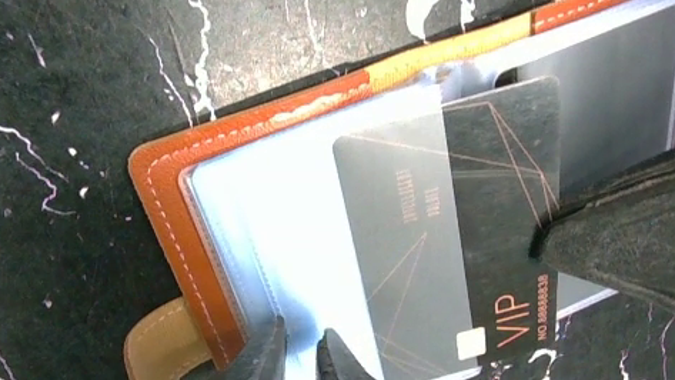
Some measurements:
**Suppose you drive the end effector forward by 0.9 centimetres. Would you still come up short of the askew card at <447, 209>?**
yes

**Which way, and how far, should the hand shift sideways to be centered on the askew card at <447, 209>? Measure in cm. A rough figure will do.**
right by 4 centimetres

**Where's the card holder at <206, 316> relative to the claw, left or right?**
left

